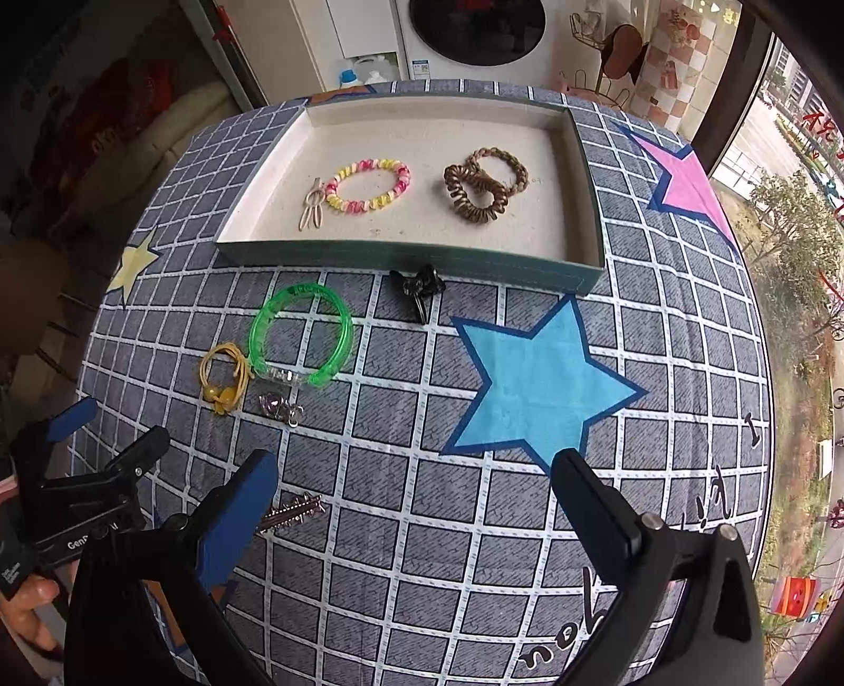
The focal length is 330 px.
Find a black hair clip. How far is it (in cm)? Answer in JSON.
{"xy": [426, 284], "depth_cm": 19.8}
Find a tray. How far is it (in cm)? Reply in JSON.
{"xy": [546, 241], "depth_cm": 21.1}
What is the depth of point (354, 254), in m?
0.207
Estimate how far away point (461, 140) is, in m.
0.255
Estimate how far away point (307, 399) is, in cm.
20.3
